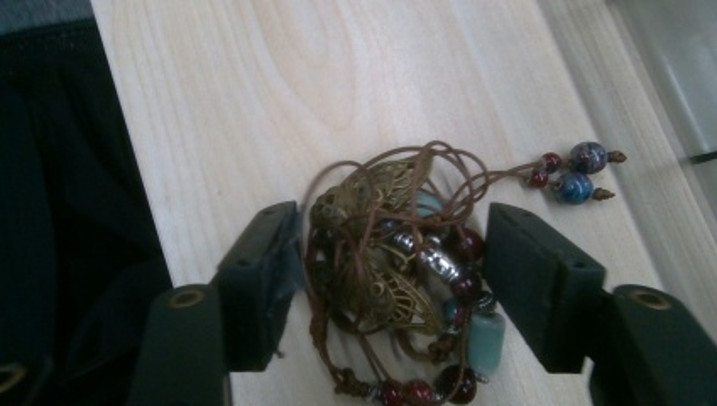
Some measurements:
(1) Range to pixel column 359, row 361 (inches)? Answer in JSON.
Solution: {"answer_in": 4.2}
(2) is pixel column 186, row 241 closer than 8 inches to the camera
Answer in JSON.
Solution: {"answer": true}
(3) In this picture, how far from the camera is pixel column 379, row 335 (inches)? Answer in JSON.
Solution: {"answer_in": 4.2}
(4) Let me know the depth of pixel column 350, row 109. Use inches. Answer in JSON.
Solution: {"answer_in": 4.6}
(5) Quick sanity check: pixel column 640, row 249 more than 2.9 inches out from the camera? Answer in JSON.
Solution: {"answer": true}
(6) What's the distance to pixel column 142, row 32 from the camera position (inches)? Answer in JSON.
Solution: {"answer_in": 4.6}
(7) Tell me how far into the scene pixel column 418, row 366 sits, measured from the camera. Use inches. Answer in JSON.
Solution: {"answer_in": 4.2}
